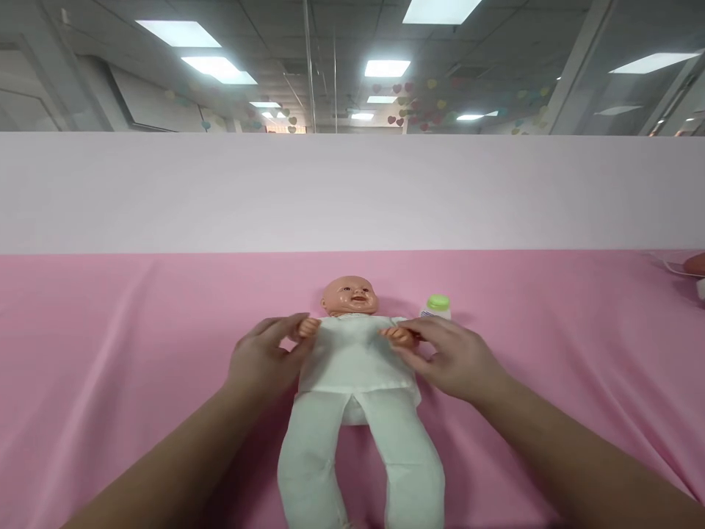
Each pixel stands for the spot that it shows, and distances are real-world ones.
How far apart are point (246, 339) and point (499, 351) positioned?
0.432 metres

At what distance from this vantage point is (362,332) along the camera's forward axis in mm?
390

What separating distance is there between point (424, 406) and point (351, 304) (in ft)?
0.716

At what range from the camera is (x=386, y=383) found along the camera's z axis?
12.20 inches

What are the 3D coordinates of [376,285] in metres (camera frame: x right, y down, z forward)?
(0.068, 0.082, 0.676)

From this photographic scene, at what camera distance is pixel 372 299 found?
446 mm

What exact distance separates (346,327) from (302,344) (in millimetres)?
99

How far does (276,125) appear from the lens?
5.739 metres

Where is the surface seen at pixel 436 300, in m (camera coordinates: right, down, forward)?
(0.162, 0.092, 0.451)

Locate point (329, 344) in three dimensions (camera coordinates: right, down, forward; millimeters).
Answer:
(-37, 171, 377)

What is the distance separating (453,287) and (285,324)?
1.759 ft

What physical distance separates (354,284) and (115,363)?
46.1 cm

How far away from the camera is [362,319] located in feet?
1.378

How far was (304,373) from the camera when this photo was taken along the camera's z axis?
0.339 metres

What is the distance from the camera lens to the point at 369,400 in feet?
0.919

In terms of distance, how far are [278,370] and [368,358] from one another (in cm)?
13.0

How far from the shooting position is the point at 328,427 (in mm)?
264

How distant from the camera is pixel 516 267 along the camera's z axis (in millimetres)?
842
